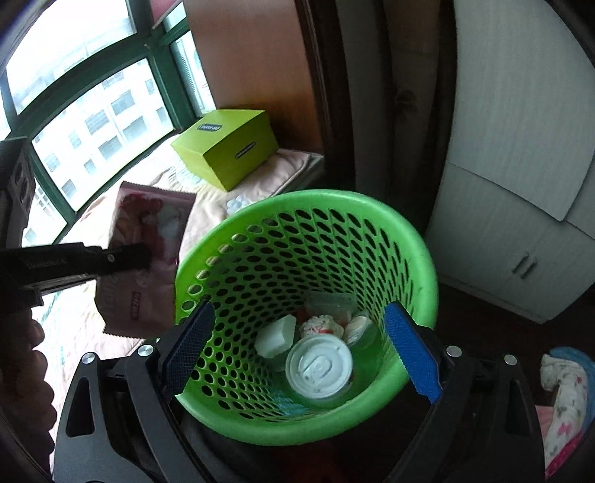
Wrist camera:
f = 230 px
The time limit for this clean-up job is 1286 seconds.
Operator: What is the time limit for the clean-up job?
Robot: 1286 seconds
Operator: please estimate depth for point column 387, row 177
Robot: 0.717 metres
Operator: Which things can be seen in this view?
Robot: There is a green basket with discarded items in it, a pink packet, a yellow-green box, a window and pale cabinets.
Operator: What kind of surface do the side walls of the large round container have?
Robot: They are covered in rows of small oval holes.
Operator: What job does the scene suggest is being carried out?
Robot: Putting trash into a bin
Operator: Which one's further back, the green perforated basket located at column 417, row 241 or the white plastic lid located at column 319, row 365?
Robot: the white plastic lid
